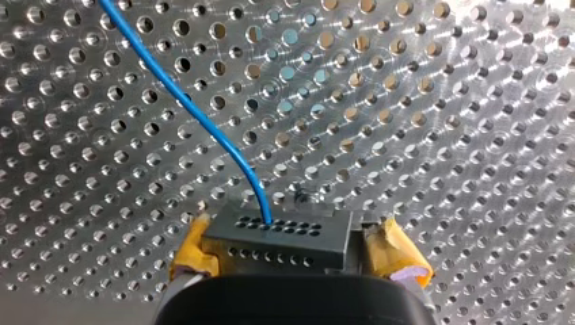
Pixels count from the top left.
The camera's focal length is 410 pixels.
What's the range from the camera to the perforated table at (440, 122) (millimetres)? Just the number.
246
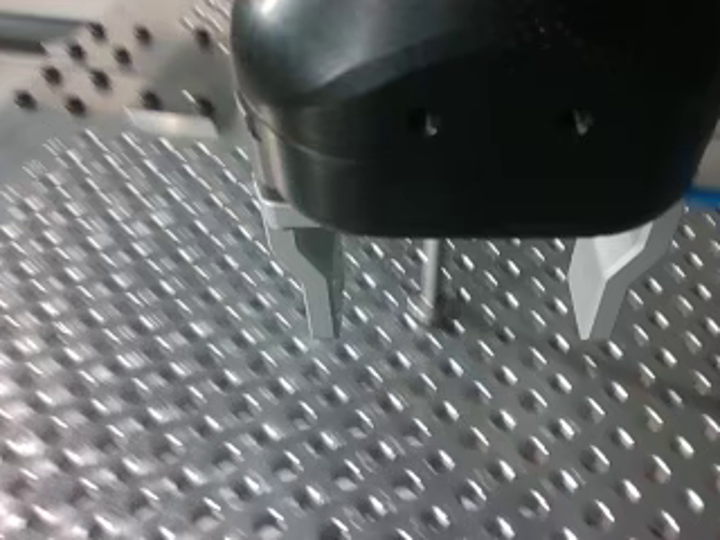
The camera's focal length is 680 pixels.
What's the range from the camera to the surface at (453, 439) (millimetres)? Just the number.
231
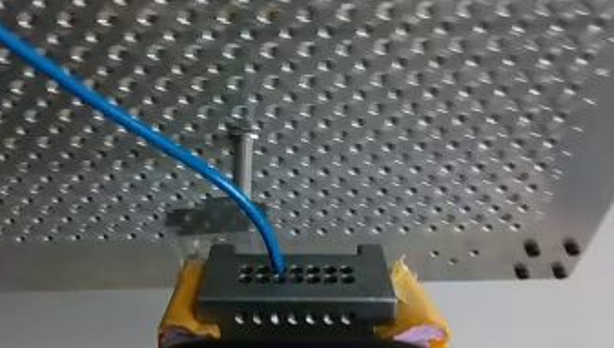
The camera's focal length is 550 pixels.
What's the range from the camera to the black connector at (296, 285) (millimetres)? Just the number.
116
